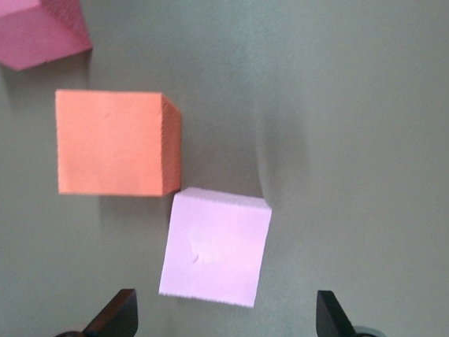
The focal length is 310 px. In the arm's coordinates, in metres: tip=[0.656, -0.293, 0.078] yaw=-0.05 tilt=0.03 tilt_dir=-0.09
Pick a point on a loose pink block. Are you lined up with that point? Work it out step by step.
Loose pink block: pixel (216, 246)
Where the gripper would land: (227, 290)
Offset right in the picture: about -0.005 m
Offset up in the picture: about 0.028 m
Picture right, in the arm's axes = (cos(yaw), sin(yaw)) = (cos(-0.05), sin(-0.05)) = (0.999, -0.050)
Picture up, in the arm's axes = (-sin(yaw), cos(yaw)) = (0.050, 0.999)
Move = offset right * picture right + offset up * picture up = -0.005 * (0.999, -0.050) + 0.028 * (0.050, 0.999) = (-0.004, 0.028) m
Goal = tip + move = (0.656, -0.293) + (-0.004, 0.028) = (0.652, -0.265) m
Length of the move = sqrt((-0.004)^2 + 0.028^2) = 0.028 m
Lined up (within 0.02 m)? 0.028 >= 0.02, so no
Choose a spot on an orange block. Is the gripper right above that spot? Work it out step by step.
Orange block: pixel (109, 153)
Where the gripper would land: (227, 290)
Offset right in the picture: about -0.066 m
Offset up in the picture: about 0.085 m
Picture right, in the arm's axes = (cos(yaw), sin(yaw)) = (cos(-0.05), sin(-0.05)) = (0.999, -0.050)
Picture up, in the arm's axes = (-sin(yaw), cos(yaw)) = (0.050, 0.999)
Move = offset right * picture right + offset up * picture up = -0.066 * (0.999, -0.050) + 0.085 * (0.050, 0.999) = (-0.062, 0.088) m
Goal = tip + move = (0.656, -0.293) + (-0.062, 0.088) = (0.594, -0.205) m
Length of the move = sqrt((-0.062)^2 + 0.088^2) = 0.108 m
Lined up (within 0.02 m)? 0.108 >= 0.02, so no
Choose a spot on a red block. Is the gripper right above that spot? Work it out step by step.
Red block: pixel (31, 32)
Where the gripper would land: (227, 290)
Offset right in the picture: about -0.118 m
Offset up in the picture: about 0.162 m
Picture right, in the arm's axes = (cos(yaw), sin(yaw)) = (cos(-0.05), sin(-0.05)) = (0.999, -0.050)
Picture up, in the arm's axes = (-sin(yaw), cos(yaw)) = (0.050, 0.999)
Move = offset right * picture right + offset up * picture up = -0.118 * (0.999, -0.050) + 0.162 * (0.050, 0.999) = (-0.110, 0.168) m
Goal = tip + move = (0.656, -0.293) + (-0.110, 0.168) = (0.546, -0.125) m
Length of the move = sqrt((-0.110)^2 + 0.168^2) = 0.201 m
Lined up (within 0.02 m)? 0.201 >= 0.02, so no
